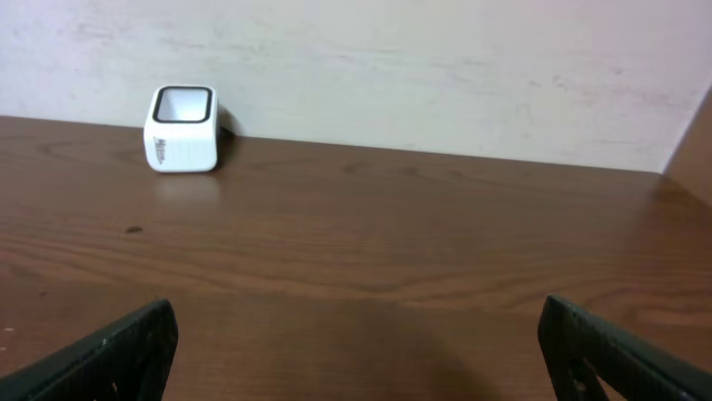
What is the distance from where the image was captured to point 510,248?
1.282ft

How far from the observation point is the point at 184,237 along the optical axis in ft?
1.20

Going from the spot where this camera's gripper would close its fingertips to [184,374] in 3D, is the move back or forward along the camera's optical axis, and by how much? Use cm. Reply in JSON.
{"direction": "forward", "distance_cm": 14.7}

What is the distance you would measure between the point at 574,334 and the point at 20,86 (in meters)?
0.79

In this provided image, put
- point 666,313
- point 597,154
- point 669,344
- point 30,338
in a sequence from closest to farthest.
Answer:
point 30,338 < point 669,344 < point 666,313 < point 597,154

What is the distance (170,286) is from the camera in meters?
0.31

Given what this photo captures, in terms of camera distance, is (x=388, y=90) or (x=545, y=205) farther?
(x=388, y=90)

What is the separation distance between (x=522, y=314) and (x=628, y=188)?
368 mm

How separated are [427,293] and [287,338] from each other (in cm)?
12.9

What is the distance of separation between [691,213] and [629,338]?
58.5cm

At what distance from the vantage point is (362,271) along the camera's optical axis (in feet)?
1.13

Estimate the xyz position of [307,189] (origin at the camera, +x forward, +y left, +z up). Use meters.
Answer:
(0.467, 0.058, 0.012)

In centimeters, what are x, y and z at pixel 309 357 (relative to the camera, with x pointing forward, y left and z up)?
(26.1, 3.1, -11.5)

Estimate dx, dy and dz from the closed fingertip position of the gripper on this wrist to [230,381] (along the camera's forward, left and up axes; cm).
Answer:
(14.6, 8.2, -8.8)

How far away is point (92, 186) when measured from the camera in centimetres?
43.4

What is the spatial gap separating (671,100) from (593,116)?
112 mm

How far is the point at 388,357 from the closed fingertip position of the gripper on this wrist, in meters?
0.19

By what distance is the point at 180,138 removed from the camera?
1.472 ft

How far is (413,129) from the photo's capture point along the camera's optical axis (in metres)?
0.59

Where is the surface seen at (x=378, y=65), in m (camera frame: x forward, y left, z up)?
(0.537, -0.039, 0.199)

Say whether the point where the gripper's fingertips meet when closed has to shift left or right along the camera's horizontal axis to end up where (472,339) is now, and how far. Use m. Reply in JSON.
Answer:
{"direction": "right", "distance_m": 0.095}

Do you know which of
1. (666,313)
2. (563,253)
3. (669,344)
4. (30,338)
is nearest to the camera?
(30,338)

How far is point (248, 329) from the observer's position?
0.910 feet

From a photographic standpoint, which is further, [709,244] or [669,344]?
[709,244]

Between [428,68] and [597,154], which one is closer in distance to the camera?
[428,68]

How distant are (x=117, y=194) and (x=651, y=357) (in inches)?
19.31

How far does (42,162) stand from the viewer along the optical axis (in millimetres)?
475
